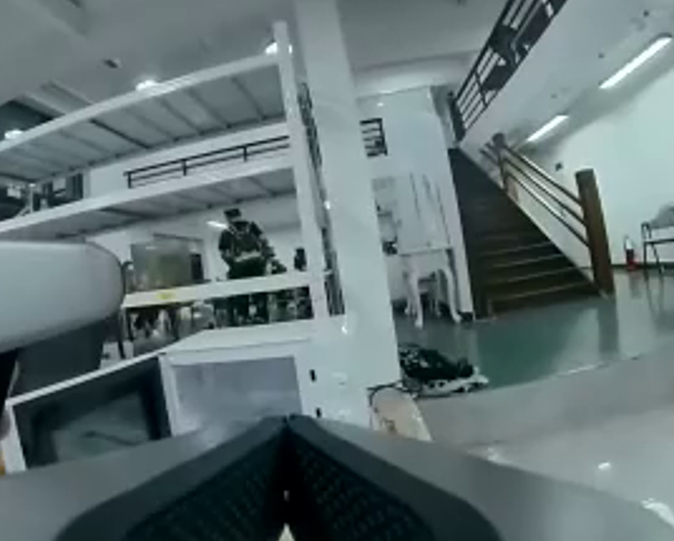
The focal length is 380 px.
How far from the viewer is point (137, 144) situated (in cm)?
185.2

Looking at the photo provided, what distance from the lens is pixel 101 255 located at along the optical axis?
9.9cm

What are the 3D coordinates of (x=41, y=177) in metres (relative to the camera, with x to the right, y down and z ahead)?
(-1.907, -0.575, 1.997)

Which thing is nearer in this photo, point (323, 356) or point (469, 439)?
point (323, 356)

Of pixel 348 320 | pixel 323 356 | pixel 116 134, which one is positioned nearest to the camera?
pixel 323 356

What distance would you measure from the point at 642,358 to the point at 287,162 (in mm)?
2108

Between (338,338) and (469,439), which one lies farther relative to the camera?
(469,439)

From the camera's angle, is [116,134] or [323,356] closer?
[323,356]

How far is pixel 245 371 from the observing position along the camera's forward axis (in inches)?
40.09

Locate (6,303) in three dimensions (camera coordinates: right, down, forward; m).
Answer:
(-0.076, 0.009, 0.070)

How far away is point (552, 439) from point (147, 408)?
194.7cm

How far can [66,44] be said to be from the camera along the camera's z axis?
6.273ft

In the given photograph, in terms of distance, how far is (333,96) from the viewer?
169.5 centimetres

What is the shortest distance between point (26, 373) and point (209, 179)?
3.401ft

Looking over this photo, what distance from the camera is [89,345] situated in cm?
113.0

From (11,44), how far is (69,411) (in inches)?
114.15

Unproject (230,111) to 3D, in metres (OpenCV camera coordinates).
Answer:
(-0.517, -0.773, 1.710)

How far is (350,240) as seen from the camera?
5.584 feet

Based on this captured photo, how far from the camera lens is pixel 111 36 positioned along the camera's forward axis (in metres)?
1.867

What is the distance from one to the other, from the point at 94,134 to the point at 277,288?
4.145 ft

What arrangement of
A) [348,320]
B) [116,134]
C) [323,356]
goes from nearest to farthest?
[323,356] → [348,320] → [116,134]

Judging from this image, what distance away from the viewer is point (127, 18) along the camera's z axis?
6.086 ft

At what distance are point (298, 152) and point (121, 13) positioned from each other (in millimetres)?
1784
